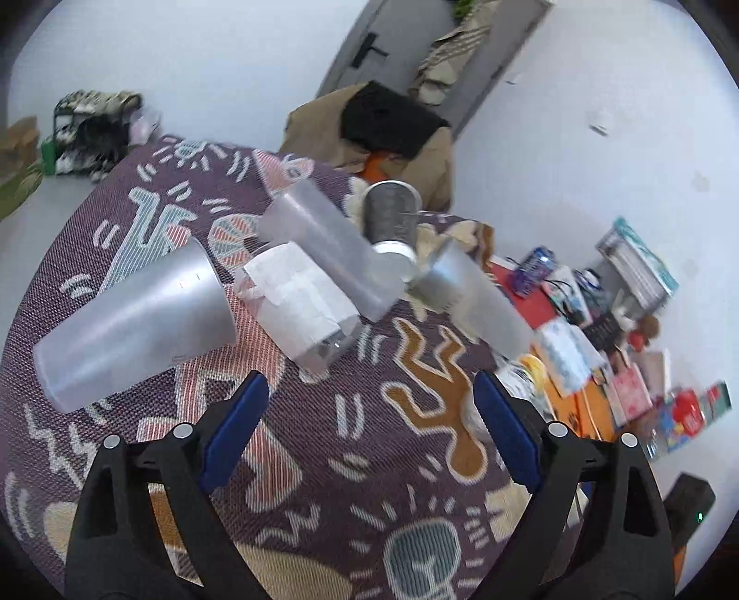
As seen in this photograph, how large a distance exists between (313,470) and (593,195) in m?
1.203

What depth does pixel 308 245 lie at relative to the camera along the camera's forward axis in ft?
0.902

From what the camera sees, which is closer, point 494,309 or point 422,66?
point 494,309

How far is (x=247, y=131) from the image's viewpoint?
132.8 centimetres

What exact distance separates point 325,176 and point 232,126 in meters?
1.370

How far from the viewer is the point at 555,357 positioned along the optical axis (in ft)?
1.367

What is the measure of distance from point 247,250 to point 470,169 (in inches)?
60.59

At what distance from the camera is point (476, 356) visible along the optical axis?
35.9 centimetres

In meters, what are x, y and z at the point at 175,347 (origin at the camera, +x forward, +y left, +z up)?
(0.151, 0.126, -0.034)

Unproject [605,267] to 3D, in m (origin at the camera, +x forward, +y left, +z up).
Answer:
(0.740, -0.826, 0.098)

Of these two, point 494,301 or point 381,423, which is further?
point 494,301

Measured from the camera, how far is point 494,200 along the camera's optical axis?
128.0 cm

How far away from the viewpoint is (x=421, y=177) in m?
0.796

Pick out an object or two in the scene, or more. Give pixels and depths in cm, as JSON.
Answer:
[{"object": "paper label", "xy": [300, 300], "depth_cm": 20.8}, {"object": "dark metal tumbler", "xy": [390, 217], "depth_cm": 35.3}, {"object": "frosted cup", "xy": [134, 323], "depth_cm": 13.0}]

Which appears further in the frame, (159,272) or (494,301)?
(494,301)

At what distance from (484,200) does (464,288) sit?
1220mm

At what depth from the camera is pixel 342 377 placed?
25.2 centimetres

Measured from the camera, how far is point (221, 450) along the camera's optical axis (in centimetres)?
6.7
